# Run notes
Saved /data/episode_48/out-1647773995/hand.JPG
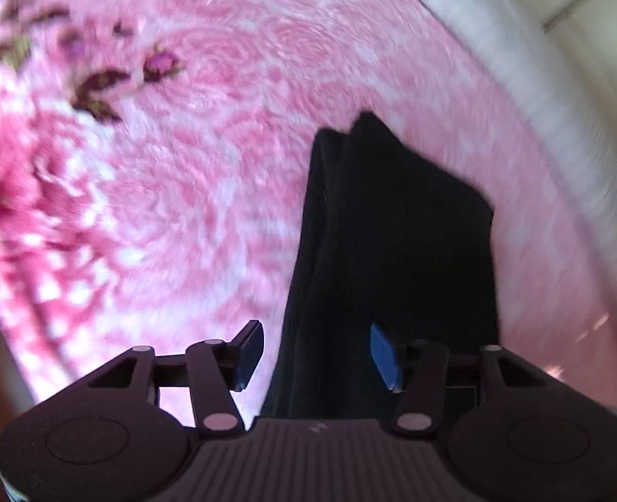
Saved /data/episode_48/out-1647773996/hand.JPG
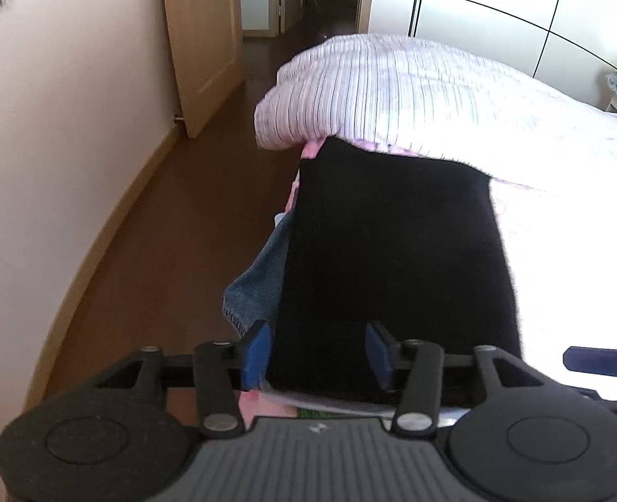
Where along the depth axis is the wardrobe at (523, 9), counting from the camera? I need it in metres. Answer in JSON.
{"result_m": 1.249}
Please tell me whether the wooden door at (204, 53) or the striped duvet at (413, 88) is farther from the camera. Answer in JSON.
{"result": "wooden door"}
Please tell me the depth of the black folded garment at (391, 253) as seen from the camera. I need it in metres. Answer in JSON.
{"result_m": 0.263}
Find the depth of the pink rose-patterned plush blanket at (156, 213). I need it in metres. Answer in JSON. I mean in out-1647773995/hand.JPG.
{"result_m": 0.207}
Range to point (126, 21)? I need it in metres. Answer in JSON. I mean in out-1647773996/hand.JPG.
{"result_m": 0.877}
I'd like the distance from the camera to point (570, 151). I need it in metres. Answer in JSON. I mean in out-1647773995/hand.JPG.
{"result_m": 0.482}
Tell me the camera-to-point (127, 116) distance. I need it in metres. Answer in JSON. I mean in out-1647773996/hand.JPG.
{"result_m": 1.095}
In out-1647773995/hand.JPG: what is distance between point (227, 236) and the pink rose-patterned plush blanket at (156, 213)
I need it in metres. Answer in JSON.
{"result_m": 0.052}
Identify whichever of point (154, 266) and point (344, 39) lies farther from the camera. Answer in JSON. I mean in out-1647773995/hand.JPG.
{"result": "point (344, 39)"}
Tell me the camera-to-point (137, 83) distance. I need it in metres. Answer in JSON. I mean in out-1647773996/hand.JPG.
{"result_m": 1.086}
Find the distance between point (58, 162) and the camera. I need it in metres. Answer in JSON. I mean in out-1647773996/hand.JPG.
{"result_m": 0.803}
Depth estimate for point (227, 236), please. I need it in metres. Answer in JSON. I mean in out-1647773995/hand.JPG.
{"result_m": 0.226}
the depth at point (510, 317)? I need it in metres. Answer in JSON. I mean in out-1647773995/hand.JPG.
{"result_m": 0.351}
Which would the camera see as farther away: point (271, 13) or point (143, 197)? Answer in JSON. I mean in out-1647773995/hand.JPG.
{"result": "point (271, 13)"}
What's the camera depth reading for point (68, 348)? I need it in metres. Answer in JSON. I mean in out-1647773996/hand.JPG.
{"result_m": 0.873}
